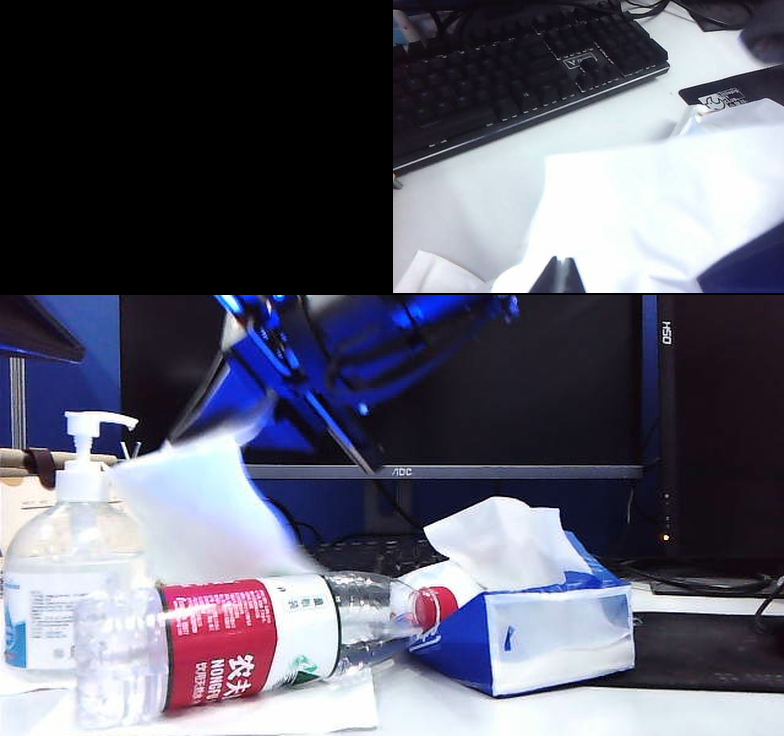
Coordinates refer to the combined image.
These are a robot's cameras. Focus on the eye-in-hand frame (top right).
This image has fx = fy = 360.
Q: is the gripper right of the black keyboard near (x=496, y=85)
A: yes
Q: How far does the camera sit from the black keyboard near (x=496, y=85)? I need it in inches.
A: around 14.9 inches
